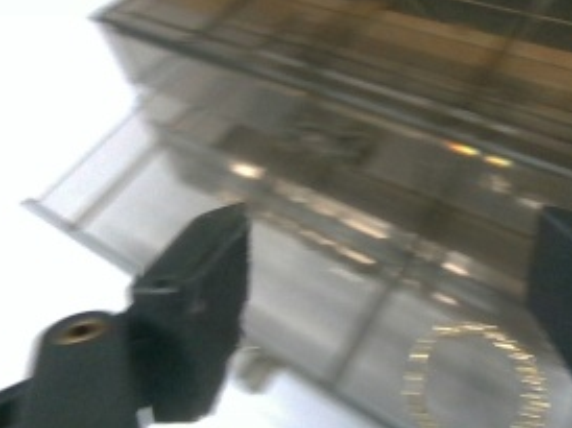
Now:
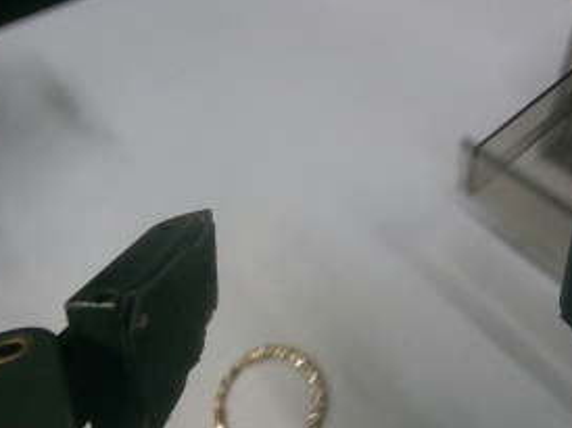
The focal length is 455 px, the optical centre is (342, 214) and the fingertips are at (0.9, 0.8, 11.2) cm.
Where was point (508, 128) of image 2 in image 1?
[65, 185]
